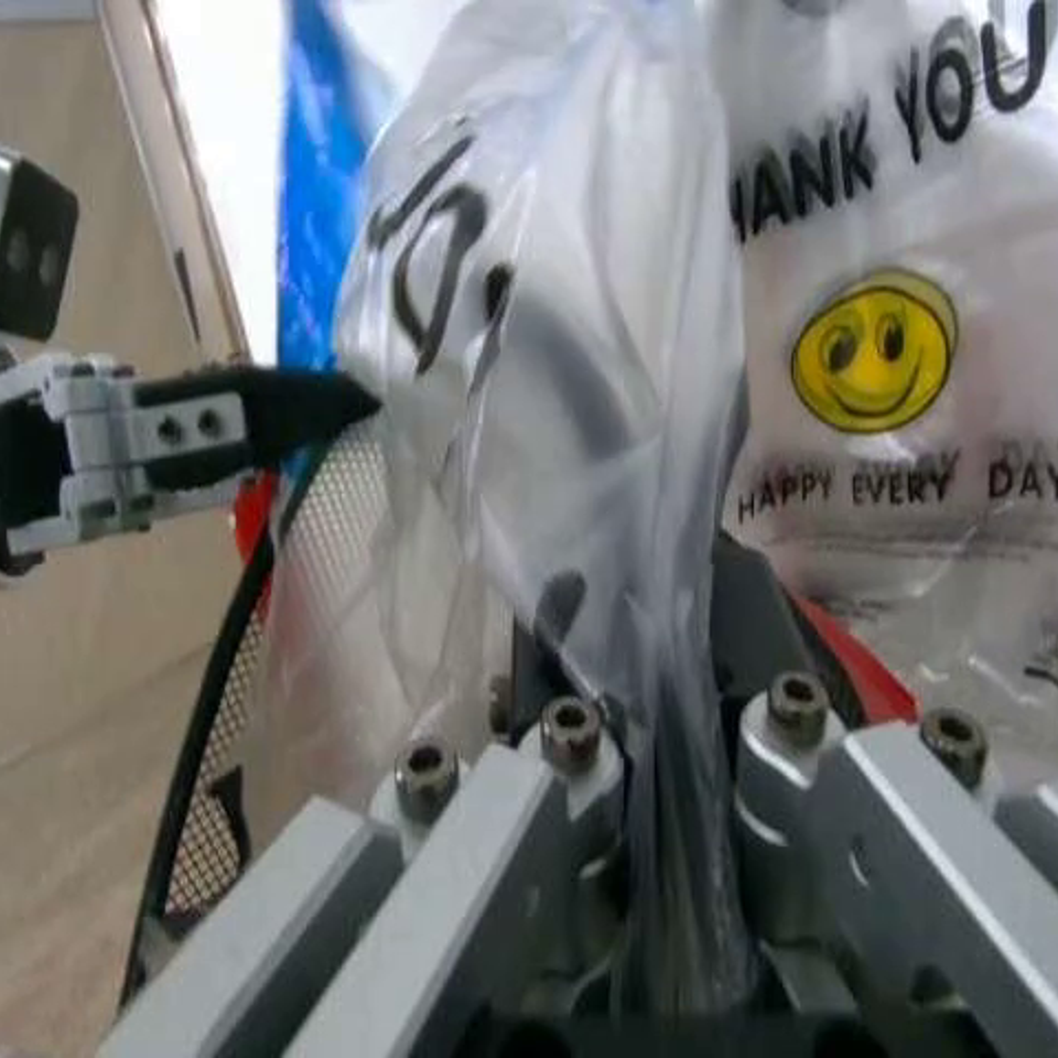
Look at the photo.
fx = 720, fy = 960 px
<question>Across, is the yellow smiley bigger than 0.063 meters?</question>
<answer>Yes</answer>
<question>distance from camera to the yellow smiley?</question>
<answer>0.398 meters</answer>
